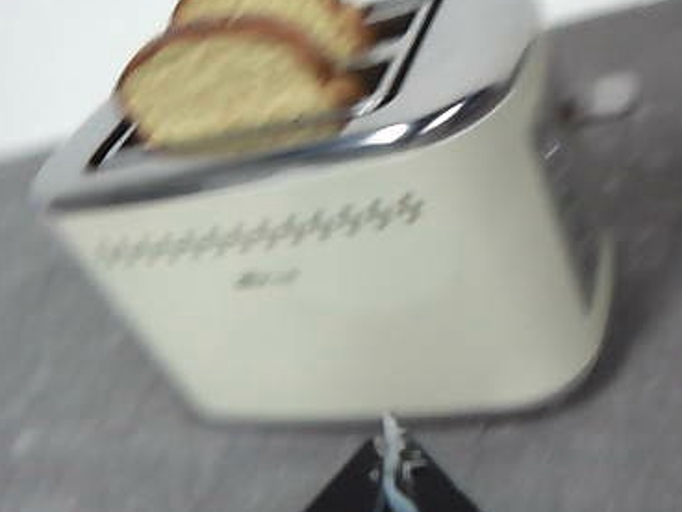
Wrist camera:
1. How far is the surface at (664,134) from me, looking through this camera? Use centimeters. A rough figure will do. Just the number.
56
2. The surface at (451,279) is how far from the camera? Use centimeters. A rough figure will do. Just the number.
35
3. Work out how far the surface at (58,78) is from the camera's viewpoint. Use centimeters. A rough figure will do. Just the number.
97
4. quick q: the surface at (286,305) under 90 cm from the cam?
Yes
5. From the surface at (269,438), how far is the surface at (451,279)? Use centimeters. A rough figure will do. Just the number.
18
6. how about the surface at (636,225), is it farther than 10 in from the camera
Yes
